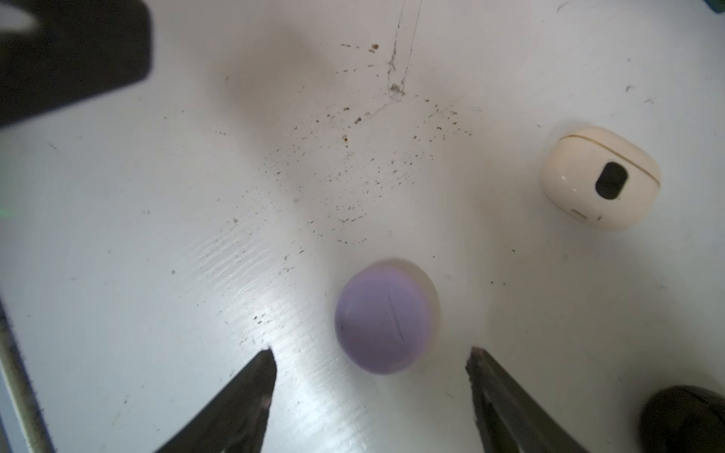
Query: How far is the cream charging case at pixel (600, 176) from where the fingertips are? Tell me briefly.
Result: Estimated at 14.2 centimetres.
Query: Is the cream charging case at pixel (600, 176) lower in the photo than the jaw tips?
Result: No.
